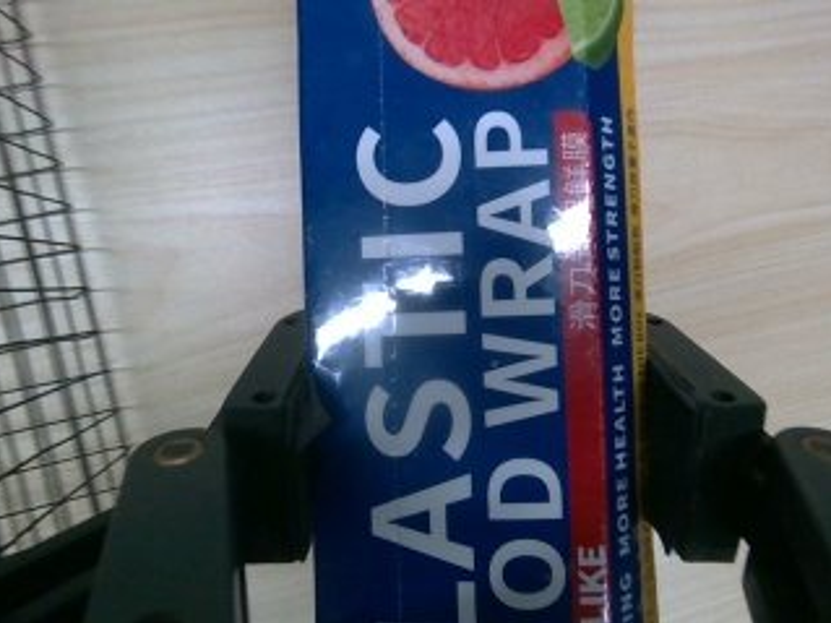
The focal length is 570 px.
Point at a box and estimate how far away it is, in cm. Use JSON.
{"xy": [470, 110], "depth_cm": 8.1}
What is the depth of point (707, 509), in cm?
7.2
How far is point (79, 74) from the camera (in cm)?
17.6
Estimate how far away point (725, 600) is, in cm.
22.0
